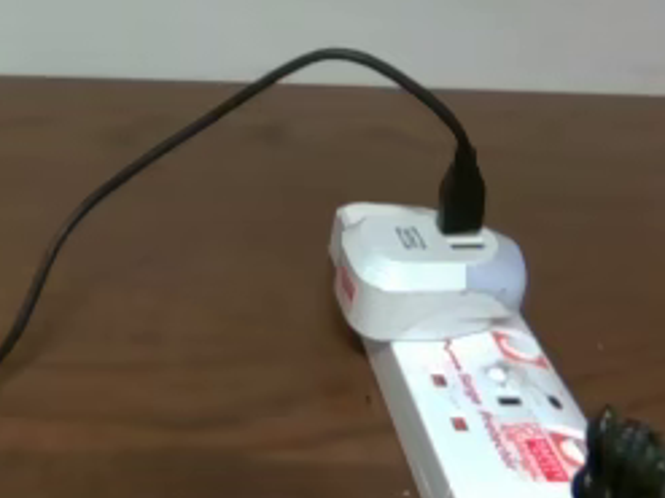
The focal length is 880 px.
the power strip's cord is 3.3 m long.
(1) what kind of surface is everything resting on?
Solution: it's all on a brown surface that looks like wood.
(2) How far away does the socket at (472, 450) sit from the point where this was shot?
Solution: 31.6cm from the camera.
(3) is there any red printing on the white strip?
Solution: yes, there is
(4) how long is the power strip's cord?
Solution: the power strip's cord is 3.3 m long.
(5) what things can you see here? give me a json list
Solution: ["black cable", "white usb adapter", "white power strip", "brown wooden surface", "black gripper tip"]
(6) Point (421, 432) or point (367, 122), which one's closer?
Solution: Point (421, 432) is nearer the lens.
